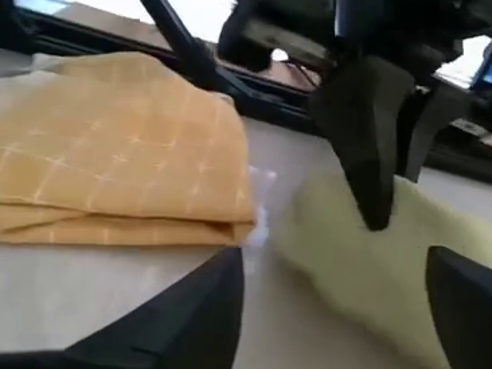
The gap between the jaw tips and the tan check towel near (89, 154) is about 26.5 centimeters.
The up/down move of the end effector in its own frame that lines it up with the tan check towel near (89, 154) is 3.0 centimeters down.
